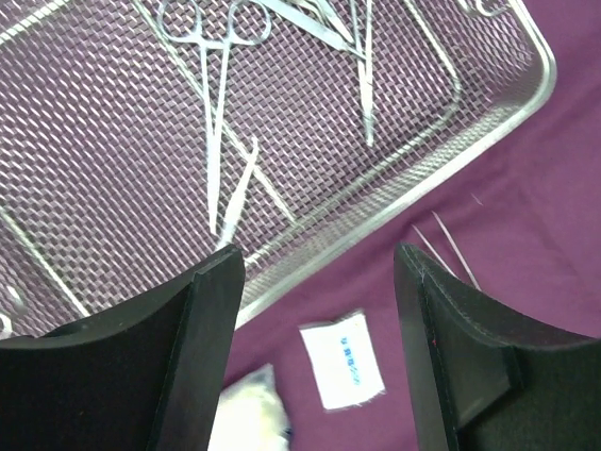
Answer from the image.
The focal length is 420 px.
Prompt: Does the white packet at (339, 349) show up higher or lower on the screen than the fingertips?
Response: Lower.

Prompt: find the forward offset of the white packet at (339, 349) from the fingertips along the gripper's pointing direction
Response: Roughly 28 millimeters.

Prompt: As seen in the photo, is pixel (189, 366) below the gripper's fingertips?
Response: Yes.

